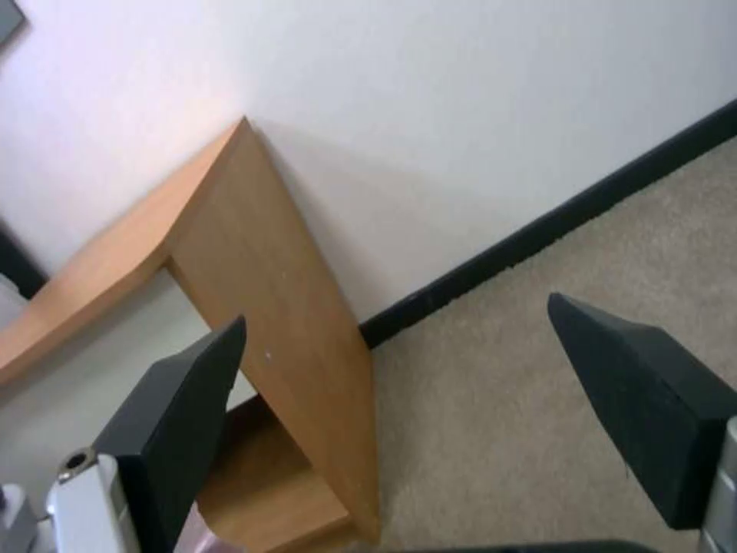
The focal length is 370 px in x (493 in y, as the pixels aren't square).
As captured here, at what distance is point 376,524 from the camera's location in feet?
1.881

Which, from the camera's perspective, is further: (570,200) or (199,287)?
(570,200)

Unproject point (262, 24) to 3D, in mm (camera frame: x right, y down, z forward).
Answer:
(-163, -288, 564)

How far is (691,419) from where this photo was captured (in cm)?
7.1

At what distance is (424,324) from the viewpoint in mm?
787

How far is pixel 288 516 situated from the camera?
0.589 meters

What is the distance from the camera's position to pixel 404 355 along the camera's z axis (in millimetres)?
771

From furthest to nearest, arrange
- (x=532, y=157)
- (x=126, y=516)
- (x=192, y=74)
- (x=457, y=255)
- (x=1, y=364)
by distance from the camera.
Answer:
(x=457, y=255) > (x=532, y=157) > (x=192, y=74) > (x=1, y=364) > (x=126, y=516)

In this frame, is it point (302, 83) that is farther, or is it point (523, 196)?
point (523, 196)

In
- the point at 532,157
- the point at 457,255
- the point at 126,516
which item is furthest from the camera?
the point at 457,255

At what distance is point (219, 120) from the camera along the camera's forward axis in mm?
620

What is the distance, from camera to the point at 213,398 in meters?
0.105

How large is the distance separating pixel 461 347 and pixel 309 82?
17.45 inches

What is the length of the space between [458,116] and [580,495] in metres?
0.459

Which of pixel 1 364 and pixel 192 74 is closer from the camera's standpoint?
pixel 1 364

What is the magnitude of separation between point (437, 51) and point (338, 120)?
17.7 cm

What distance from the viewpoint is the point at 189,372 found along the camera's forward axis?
0.308 feet

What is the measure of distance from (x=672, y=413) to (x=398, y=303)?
28.05 inches

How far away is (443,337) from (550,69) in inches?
15.68

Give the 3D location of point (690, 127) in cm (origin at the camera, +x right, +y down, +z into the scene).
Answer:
(55.9, -19.6, 64.3)

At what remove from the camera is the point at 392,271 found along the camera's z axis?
755 mm

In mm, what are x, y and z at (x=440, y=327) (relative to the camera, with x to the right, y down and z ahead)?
(144, 76, 761)

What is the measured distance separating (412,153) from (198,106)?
36.2cm
